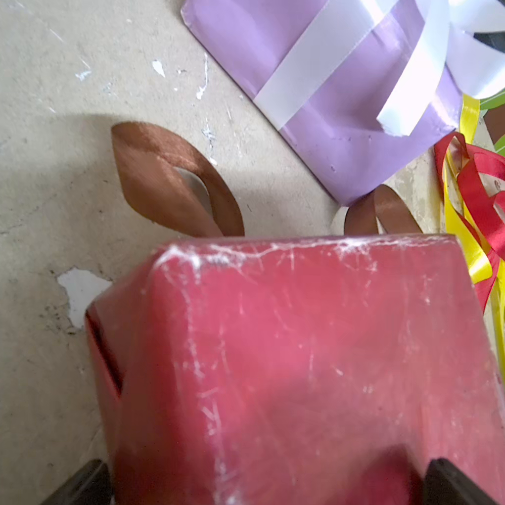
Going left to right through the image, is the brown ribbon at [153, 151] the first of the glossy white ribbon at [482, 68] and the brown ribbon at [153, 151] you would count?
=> Yes
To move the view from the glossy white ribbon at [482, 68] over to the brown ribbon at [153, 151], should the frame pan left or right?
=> Left
